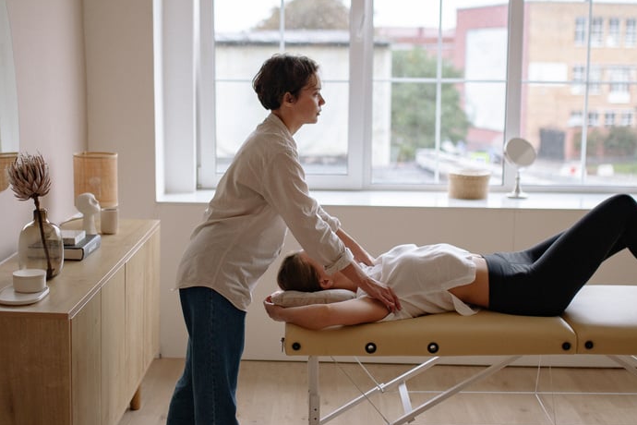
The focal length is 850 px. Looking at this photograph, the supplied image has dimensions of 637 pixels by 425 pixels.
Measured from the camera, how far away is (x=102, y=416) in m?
2.65

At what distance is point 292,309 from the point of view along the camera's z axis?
2523mm

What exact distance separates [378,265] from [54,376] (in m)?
1.11

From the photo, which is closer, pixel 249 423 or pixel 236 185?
pixel 236 185

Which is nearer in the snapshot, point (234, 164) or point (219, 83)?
point (234, 164)

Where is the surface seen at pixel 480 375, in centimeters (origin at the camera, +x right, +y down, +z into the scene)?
(49, 50, 260)

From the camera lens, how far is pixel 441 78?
13.7 feet

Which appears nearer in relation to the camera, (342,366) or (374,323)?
(374,323)

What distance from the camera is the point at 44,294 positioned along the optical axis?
237 centimetres

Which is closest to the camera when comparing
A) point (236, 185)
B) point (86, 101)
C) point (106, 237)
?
point (236, 185)

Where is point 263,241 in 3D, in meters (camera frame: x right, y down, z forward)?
(-0.17, 0.09, 2.56)

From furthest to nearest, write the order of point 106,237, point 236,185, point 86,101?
1. point 86,101
2. point 106,237
3. point 236,185

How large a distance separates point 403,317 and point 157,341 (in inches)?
55.7

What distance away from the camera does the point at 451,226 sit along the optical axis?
3887mm

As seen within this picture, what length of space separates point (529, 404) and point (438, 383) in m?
0.40

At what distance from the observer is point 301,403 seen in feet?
11.5

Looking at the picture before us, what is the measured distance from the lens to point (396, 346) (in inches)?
97.1

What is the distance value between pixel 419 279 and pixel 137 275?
3.60 ft

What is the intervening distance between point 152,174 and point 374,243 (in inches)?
41.8

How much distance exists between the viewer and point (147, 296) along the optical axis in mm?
3324

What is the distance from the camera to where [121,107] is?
382cm

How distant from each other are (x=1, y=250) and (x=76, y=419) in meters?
0.75

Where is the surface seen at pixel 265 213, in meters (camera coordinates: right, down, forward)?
(-0.16, 0.00, 2.53)
